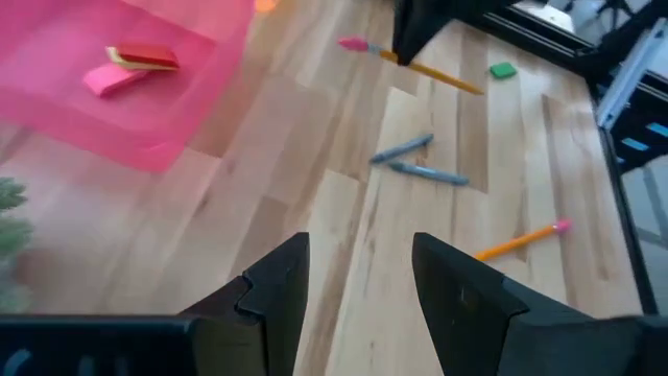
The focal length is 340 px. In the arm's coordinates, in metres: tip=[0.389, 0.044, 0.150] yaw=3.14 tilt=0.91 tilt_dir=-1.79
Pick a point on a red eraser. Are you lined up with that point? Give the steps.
Red eraser: at (151, 53)
Where the gripper would land if it went straight down: (290, 328)
Error right in the image ≈ -0.143 m
Error up in the image ≈ 0.217 m
Image right, in the arm's axes = (cos(yaw), sin(yaw)) = (cos(3.14), sin(3.14)) = (-1.000, 0.002)
Image up, in the arm's axes = (-sin(yaw), cos(yaw)) = (-0.002, -1.000)
Move = error right × image right + error up × image up = -0.143 × (-1.000, 0.002) + 0.217 × (-0.002, -1.000) = (0.143, -0.217) m
New position = tip + move = (0.389, 0.044) + (0.143, -0.217) = (0.532, -0.173) m
Distance to move = √(0.143² + (-0.217)²) = 0.260 m
Lined up (within 0.02 m)? 0.260 ≥ 0.02, so no
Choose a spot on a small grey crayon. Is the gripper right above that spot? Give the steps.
Small grey crayon: at (423, 140)
Where the gripper would land if it went straight down: (290, 328)
Error right in the image ≈ 0.129 m
Error up in the image ≈ 0.193 m
Image right, in the arm's axes = (cos(yaw), sin(yaw)) = (cos(3.14), sin(3.14)) = (-1.000, 0.002)
Image up, in the arm's axes = (-sin(yaw), cos(yaw)) = (-0.002, -1.000)
Move = error right × image right + error up × image up = 0.129 × (-1.000, 0.002) + 0.193 × (-0.002, -1.000) = (-0.129, -0.193) m
New position = tip + move = (0.389, 0.044) + (-0.129, -0.193) = (0.260, -0.149) m
Distance to move = √((-0.129)² + (-0.193)²) = 0.232 m
Lined up (within 0.02 m)? 0.232 ≥ 0.02, so no
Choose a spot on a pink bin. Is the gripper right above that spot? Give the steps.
Pink bin: at (68, 45)
Where the gripper would land if it went straight down: (290, 328)
Error right in the image ≈ -0.218 m
Error up in the image ≈ 0.227 m
Image right, in the arm's axes = (cos(yaw), sin(yaw)) = (cos(3.14), sin(3.14)) = (-1.000, 0.002)
Image up, in the arm's axes = (-sin(yaw), cos(yaw)) = (-0.002, -1.000)
Move = error right × image right + error up × image up = -0.218 × (-1.000, 0.002) + 0.227 × (-0.002, -1.000) = (0.218, -0.227) m
New position = tip + move = (0.389, 0.044) + (0.218, -0.227) = (0.607, -0.183) m
Distance to move = √(0.218² + (-0.227)²) = 0.315 m
Lined up (within 0.02 m)? 0.315 ≥ 0.02, so no
